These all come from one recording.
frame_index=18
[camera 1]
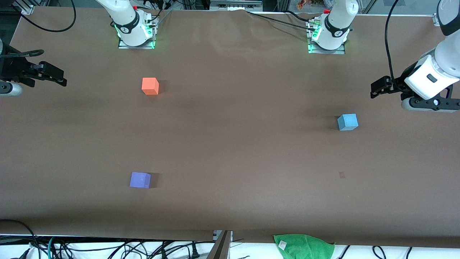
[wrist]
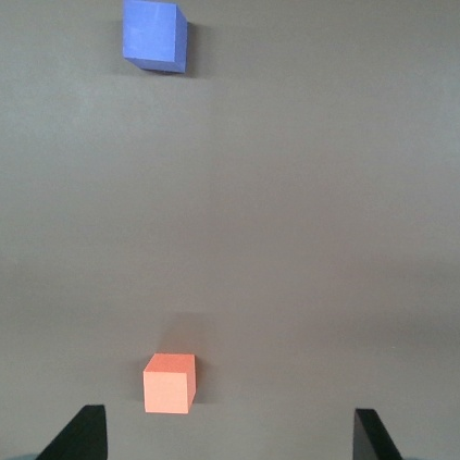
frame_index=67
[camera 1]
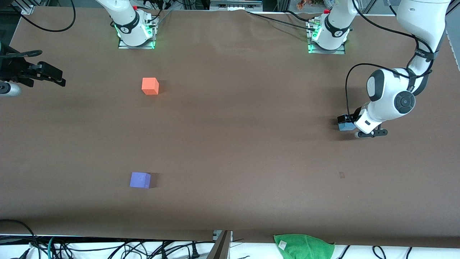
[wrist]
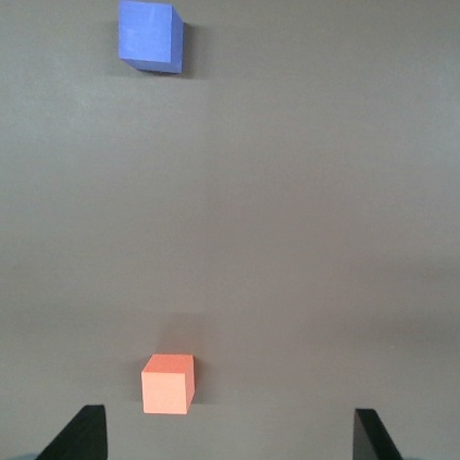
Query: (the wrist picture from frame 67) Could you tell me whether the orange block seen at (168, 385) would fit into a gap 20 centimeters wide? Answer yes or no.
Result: Yes.
